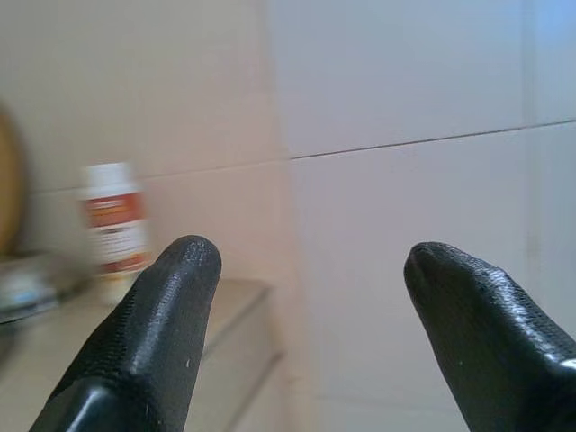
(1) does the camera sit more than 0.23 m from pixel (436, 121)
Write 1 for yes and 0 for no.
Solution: 1
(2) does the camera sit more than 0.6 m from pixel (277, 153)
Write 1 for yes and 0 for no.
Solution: 0
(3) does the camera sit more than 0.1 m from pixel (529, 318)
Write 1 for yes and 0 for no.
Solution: 0
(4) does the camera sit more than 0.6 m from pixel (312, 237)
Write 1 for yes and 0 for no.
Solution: 0
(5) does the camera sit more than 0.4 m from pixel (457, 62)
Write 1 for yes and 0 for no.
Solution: 0
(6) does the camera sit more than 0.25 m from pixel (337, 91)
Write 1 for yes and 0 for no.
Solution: 1
